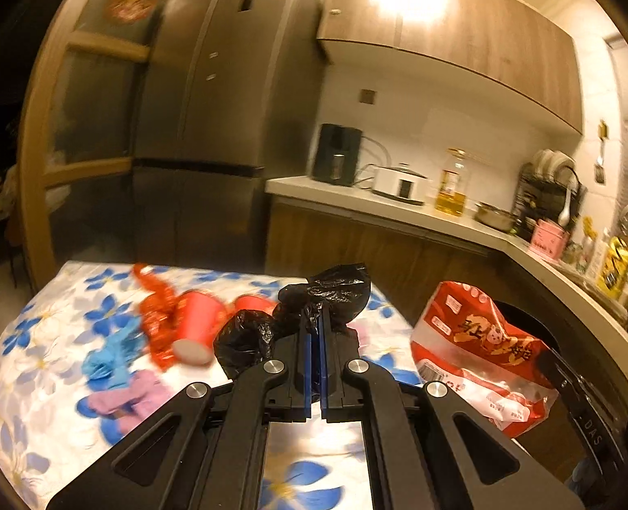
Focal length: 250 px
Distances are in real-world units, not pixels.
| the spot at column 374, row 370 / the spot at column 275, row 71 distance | 36.6 inches. |
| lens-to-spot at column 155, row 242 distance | 40.2 inches. |
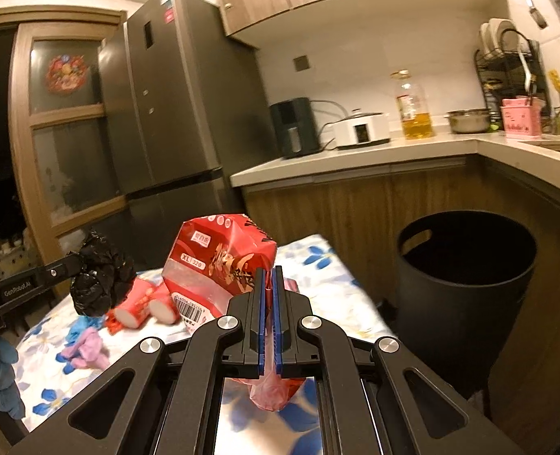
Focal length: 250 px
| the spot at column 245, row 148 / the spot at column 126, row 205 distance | 32.0 inches. |
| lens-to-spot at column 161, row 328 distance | 13.6 inches. |
